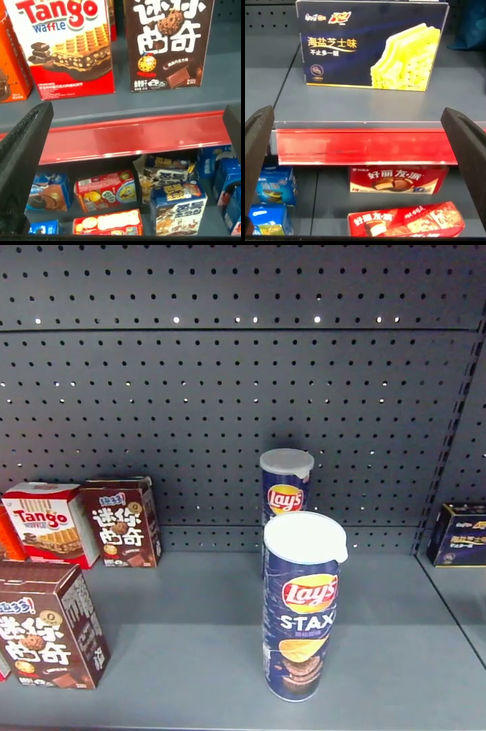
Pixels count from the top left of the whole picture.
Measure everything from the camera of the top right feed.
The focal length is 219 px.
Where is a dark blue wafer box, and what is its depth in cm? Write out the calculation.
Pixel: (372, 46)
Endpoints: (301, 45), (438, 45)
Span in the image = 438 - 301 = 137 px
Real span ≈ 17.1 cm
Depth = focal length × real span / span in the image = 219 × 17.1 / 137 = 27.3 cm
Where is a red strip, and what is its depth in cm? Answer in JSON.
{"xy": [364, 144], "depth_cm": 25.5}
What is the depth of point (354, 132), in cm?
25.1
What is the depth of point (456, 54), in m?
0.407
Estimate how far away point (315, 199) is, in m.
0.650
